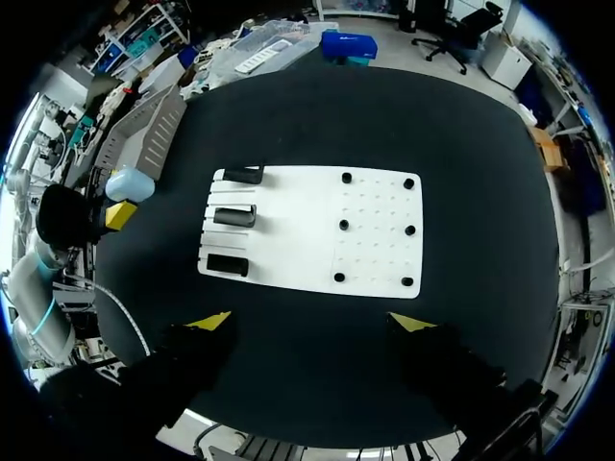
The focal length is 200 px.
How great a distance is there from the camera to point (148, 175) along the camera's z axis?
28.2cm

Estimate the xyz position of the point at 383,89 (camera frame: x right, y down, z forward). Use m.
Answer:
(0.129, -0.271, 0.271)

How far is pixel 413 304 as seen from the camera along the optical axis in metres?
0.218

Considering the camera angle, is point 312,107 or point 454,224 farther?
point 312,107

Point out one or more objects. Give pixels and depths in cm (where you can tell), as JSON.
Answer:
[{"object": "stands", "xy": [233, 216], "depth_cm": 23.3}, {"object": "board", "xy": [297, 236], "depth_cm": 24.4}, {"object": "held case", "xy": [130, 183]}]

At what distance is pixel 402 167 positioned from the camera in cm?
24.5

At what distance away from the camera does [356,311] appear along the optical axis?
8.97 inches

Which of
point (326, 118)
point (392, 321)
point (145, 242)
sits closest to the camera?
point (392, 321)

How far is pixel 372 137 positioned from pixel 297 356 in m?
0.319

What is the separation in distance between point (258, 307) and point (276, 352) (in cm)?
6.5

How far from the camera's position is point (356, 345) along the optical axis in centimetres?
22.3

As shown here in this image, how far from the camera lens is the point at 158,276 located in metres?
0.281

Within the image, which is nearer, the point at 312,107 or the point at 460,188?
the point at 460,188

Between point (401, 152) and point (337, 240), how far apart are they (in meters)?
0.160

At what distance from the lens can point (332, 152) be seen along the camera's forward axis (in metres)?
0.264

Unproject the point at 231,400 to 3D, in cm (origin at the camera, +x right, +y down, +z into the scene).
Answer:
(-12.9, 25.6, 23.2)

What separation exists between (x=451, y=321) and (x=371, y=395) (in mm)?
146

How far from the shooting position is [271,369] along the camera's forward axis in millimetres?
232
